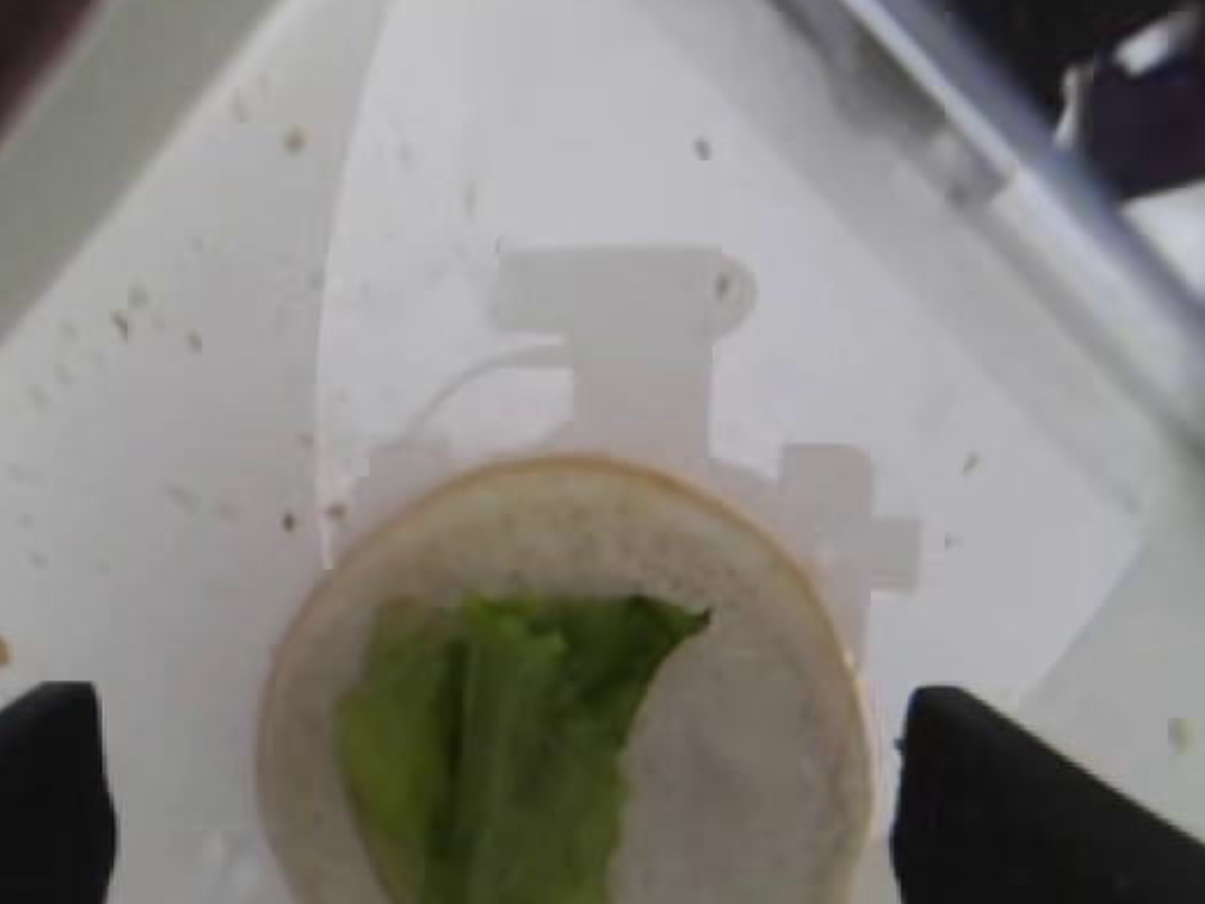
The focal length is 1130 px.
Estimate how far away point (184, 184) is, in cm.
17.8
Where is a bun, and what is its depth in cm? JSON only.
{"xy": [755, 751], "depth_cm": 17.3}
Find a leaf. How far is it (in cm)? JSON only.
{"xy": [495, 805], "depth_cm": 15.4}
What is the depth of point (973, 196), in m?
0.17
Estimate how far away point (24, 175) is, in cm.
16.6
